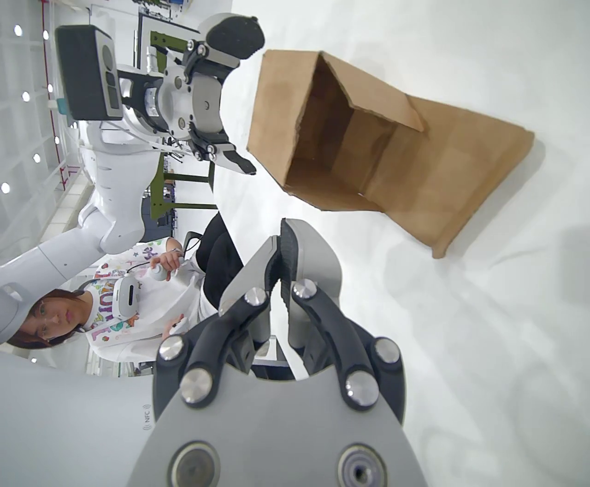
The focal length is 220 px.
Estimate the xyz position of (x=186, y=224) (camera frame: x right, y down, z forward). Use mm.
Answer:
(-1748, -123, 3743)

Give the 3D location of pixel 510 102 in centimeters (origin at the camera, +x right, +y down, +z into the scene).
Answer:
(11.6, -6.7, 10.3)

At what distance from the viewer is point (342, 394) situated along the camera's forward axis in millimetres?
55

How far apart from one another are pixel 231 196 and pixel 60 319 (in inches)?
27.47

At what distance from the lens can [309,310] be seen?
0.255 feet

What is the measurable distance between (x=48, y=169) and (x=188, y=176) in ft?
20.625

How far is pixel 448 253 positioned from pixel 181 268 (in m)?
0.951

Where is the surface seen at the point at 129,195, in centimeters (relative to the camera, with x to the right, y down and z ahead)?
(-29.7, -6.7, 40.3)

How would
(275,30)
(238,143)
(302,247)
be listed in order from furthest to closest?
(238,143), (275,30), (302,247)

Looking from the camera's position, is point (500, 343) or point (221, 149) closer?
point (500, 343)

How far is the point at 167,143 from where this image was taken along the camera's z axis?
0.287m

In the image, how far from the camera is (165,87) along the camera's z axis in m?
0.224

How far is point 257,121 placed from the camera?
7.32 inches

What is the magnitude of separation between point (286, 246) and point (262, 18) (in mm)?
424

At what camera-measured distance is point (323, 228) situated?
250 millimetres

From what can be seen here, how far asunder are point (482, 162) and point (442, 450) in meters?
0.198

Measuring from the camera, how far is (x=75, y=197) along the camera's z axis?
4.952 m

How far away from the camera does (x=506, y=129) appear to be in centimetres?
10.4

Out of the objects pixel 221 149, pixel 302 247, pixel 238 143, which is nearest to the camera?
pixel 302 247

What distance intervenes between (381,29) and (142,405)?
0.575 meters

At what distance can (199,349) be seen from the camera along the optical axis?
63 mm

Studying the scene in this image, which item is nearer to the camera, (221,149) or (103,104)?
(103,104)

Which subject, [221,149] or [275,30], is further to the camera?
[275,30]
